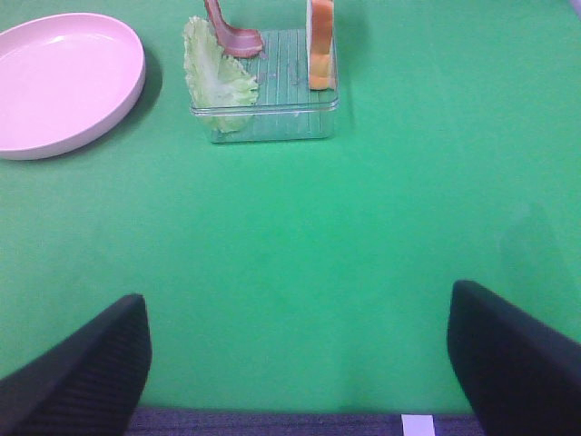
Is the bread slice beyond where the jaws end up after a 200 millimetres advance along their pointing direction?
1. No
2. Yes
2
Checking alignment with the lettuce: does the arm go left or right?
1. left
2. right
1
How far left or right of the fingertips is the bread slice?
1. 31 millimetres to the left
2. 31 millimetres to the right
2
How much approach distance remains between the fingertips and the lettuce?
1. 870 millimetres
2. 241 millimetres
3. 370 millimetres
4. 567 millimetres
3
